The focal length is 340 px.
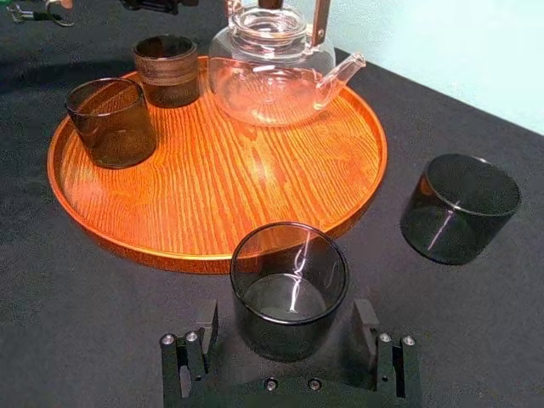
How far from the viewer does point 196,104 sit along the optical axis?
1.312 feet

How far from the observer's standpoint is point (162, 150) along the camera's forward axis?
0.34 meters

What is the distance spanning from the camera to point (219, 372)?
0.20m

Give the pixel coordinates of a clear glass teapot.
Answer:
(272,68)

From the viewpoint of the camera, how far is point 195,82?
1.276ft

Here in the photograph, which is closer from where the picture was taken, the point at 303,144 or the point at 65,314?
the point at 65,314

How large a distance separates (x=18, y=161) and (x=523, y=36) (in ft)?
1.77

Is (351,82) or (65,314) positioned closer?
(65,314)

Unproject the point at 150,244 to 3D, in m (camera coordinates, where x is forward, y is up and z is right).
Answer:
(0.257, -0.027, -0.095)

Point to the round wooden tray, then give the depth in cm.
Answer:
(212, 186), 30.4 cm

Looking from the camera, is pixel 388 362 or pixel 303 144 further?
pixel 303 144

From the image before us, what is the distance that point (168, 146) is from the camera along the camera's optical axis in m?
0.34

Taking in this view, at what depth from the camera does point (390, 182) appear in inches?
12.61

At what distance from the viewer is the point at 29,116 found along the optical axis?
0.38 meters

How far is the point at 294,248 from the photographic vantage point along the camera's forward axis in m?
0.22

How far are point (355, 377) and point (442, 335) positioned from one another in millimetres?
68

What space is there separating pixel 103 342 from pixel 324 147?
0.26 m

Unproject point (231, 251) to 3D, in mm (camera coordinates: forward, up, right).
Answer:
(256, -32, -32)

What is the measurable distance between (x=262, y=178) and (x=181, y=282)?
4.82 inches

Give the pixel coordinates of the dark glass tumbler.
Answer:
(290,280)
